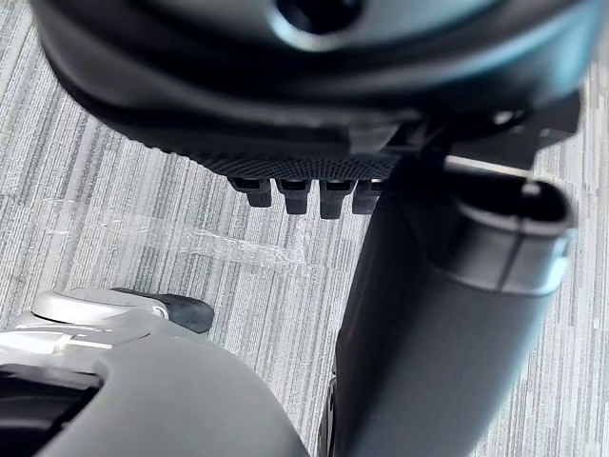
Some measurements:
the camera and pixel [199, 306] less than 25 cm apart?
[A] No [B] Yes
[A] No
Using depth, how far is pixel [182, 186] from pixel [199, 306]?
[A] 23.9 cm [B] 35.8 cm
[A] 23.9 cm
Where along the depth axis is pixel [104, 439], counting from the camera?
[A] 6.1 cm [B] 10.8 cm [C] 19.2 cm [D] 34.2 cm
[A] 6.1 cm
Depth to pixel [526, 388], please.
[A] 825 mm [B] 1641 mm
[A] 825 mm
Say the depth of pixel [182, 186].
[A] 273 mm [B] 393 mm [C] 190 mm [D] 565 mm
[D] 565 mm
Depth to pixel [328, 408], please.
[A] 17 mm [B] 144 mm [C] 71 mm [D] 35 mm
[C] 71 mm
